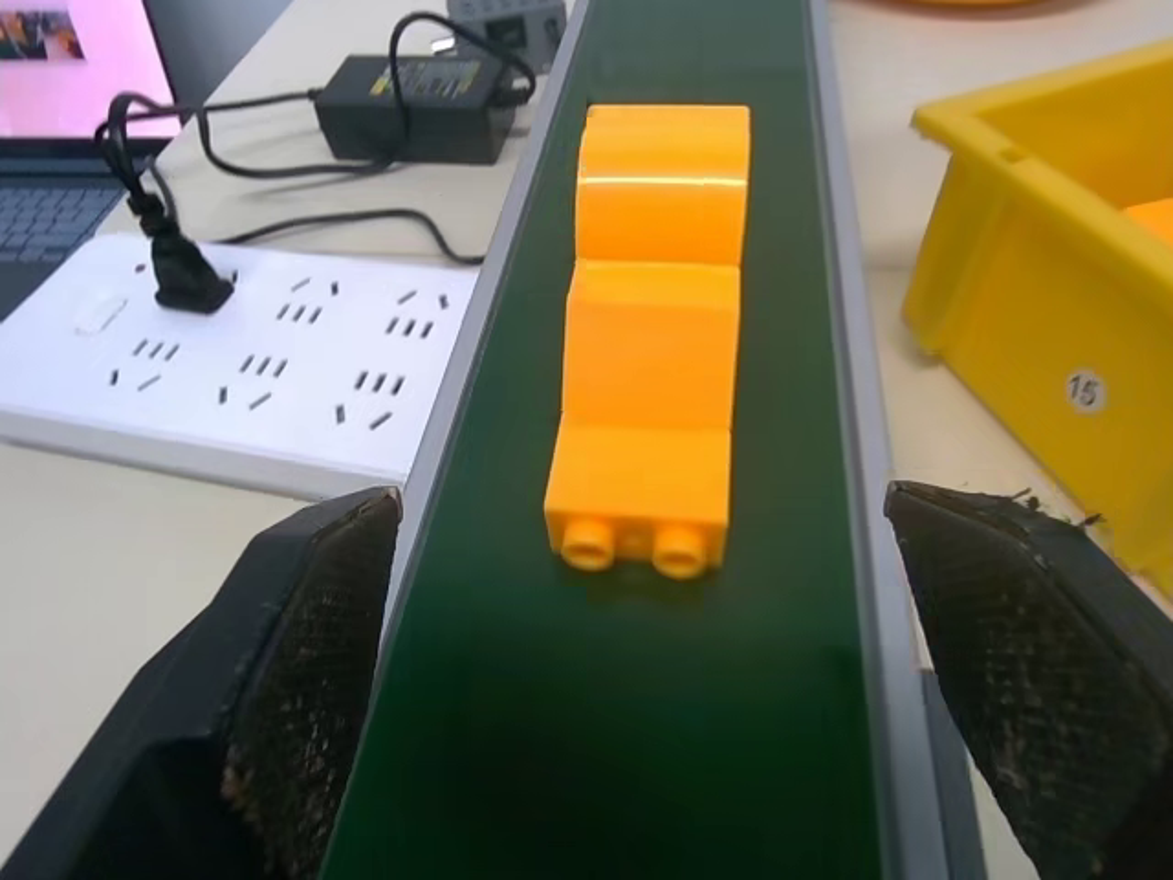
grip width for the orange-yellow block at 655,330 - 3 cm.
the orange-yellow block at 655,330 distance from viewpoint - 12 cm.
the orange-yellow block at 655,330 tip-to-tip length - 8 cm.
